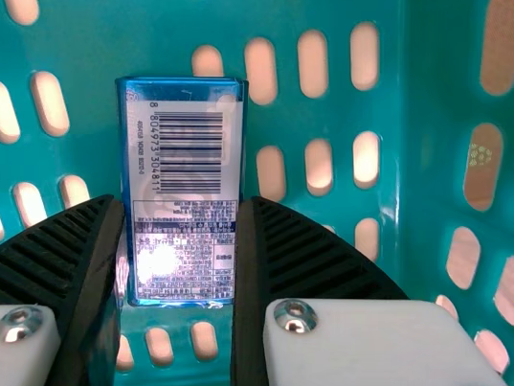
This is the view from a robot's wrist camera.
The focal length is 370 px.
The barcode seen at (191, 134) has a width of 0.8 inches.
The estimated depth of the basket seen at (374, 55) from the camera is 4.9 inches.
The barcode seen at (191, 134) is at a depth of 4.6 inches.
